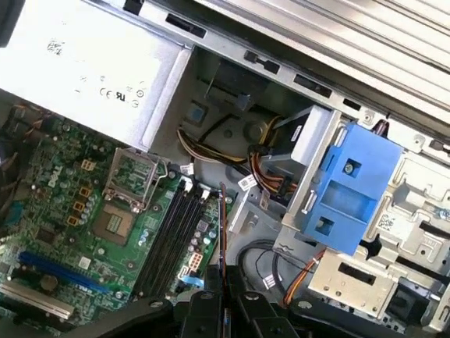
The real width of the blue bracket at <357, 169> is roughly 4.4 centimetres.
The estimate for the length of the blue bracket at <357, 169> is 8.1 centimetres.
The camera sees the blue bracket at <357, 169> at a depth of 21.0 centimetres.
